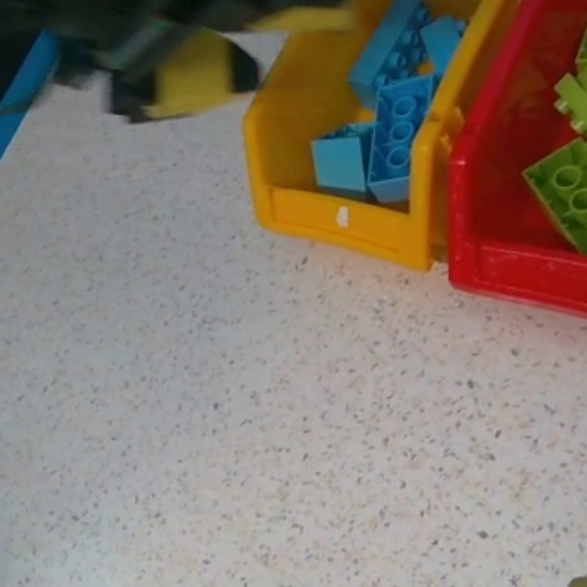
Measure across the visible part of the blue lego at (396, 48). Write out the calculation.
Real size ≈ 6.5 cm
Endpoints: (363, 102), (423, 6)
Apparent size = sqrt((423 - 363)^2 + (102 - 6)^2) = 113 px
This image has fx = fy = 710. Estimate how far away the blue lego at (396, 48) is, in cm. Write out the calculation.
Depth = focal length * real size / apparent size = 710 * 6.5 / 113 = 40.8 cm
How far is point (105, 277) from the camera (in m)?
0.532
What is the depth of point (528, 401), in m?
0.336
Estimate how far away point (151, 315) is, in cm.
49.1
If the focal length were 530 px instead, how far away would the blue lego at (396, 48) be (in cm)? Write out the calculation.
Depth = focal length * real size / apparent size = 530 * 6.5 / 113 = 30.5 cm
